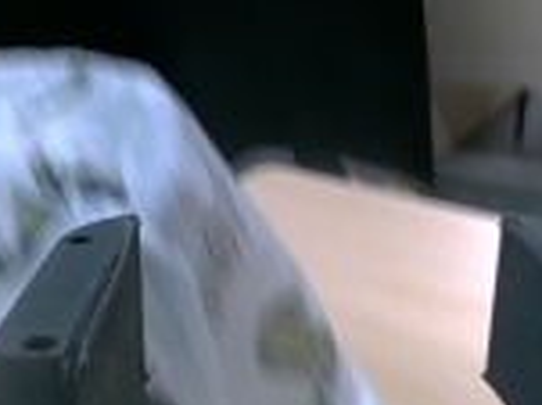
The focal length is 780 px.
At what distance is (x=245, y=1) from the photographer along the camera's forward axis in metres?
1.77

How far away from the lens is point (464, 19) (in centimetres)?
186.0

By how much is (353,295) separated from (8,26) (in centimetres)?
111.0

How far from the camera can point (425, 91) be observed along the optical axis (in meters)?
1.59

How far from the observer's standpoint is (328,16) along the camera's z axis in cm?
164.1

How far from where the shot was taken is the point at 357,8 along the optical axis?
1.58 metres

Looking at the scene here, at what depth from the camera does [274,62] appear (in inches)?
71.05

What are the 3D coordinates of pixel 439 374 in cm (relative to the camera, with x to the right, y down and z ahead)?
(10.5, 10.8, 48.8)

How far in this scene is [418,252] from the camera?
0.61m

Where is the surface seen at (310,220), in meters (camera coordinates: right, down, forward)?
(0.035, 0.016, 0.699)

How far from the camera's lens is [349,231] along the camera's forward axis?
0.67 m

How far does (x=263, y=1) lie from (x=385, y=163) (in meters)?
0.45

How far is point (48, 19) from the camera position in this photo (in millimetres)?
1514

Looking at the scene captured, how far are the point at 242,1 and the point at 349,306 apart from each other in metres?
1.32

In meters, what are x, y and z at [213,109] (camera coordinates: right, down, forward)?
(-0.136, -0.217, 1.831)
